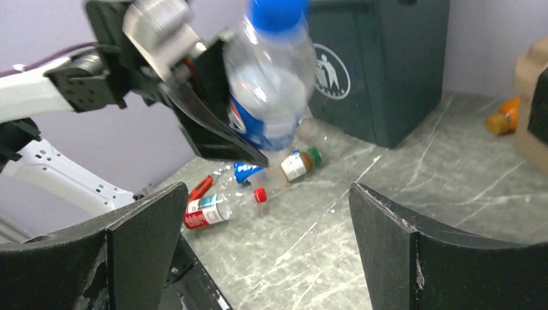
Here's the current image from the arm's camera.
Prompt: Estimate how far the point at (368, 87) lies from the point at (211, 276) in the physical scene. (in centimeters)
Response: ~47.5 centimeters

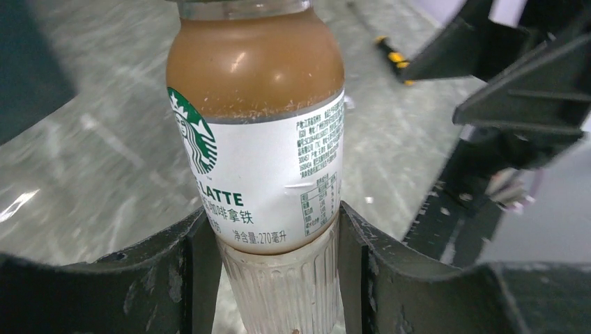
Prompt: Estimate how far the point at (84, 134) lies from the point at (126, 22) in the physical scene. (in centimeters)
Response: ~18.3 centimeters

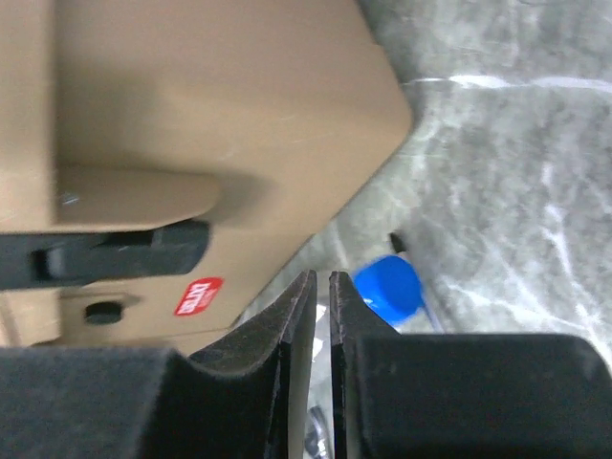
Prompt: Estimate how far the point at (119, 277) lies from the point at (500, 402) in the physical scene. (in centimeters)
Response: ~19.0 centimeters

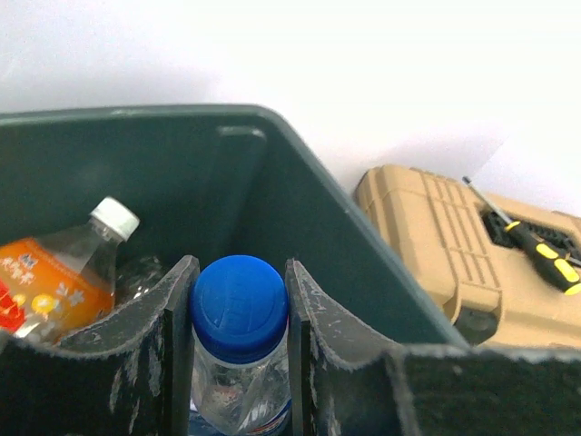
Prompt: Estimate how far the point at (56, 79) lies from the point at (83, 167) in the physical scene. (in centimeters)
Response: ~6.1 centimeters

